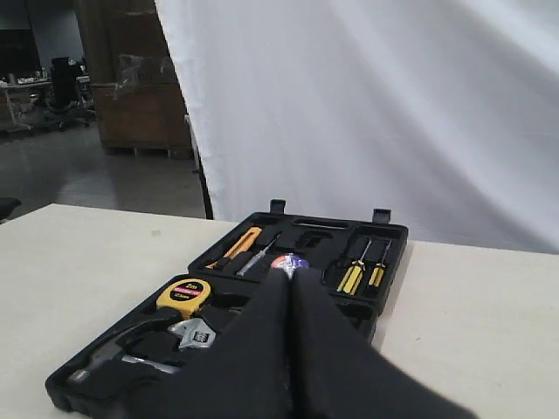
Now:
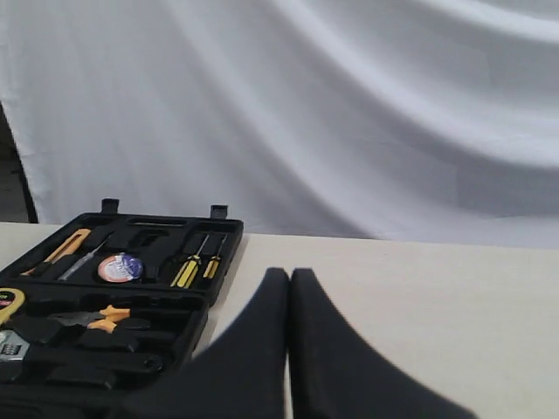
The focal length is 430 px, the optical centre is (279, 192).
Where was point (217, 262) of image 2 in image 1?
[382, 269]
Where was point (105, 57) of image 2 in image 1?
[272, 65]
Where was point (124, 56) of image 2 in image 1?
[289, 63]
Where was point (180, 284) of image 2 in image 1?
[346, 289]
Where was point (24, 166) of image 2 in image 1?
[204, 167]
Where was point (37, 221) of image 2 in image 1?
[212, 216]
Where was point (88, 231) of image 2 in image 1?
[259, 230]
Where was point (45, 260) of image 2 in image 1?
[225, 255]
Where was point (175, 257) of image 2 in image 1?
[339, 261]
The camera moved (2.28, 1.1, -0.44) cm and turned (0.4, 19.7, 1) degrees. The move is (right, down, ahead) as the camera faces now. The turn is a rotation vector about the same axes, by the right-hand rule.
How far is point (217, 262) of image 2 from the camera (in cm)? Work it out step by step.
Same point in image 1: (382, 269)
Lens distortion: small
Without the rotation = (382, 269) rotated by (-0.4, -19.7, -1) degrees = (233, 270)
Disparity in x = 233 - 217 = 16 px
Pixels from centre = 233 - 279 = -46 px
Depth = (focal length * move right - pixels from centre * move ahead) / disparity = (430 * 2.28 - (-46) * (-0.44)) / 16 = (980.4 - 20.24) / 16 = 960.16 / 16 = 60.0 cm
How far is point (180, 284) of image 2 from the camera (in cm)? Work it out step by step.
Same point in image 1: (346, 289)
Lens distortion: small
Without the rotation = (346, 289) rotated by (-0.4, -19.7, -1) degrees = (198, 293)
Disparity in x = 198 - 180 = 18 px
Pixels from centre = 198 - 279 = -81 px
Depth = (focal length * move right - pixels from centre * move ahead) / disparity = (430 * 2.28 - (-81) * (-0.44)) / 18 = (980.4 - 35.64) / 18 = 944.76 / 18 = 52.5 cm
